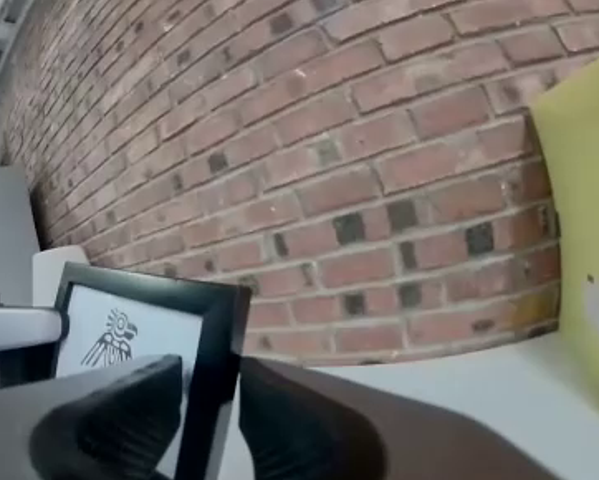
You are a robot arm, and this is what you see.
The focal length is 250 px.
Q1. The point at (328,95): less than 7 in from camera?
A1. No

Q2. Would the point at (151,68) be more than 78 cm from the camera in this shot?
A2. No

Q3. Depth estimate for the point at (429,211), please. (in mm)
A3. About 358 mm.

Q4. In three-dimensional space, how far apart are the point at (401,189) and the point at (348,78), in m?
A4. That's roughly 0.176 m.

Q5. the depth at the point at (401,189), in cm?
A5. 36.2 cm or so.

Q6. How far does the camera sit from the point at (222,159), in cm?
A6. Close to 41.7 cm.

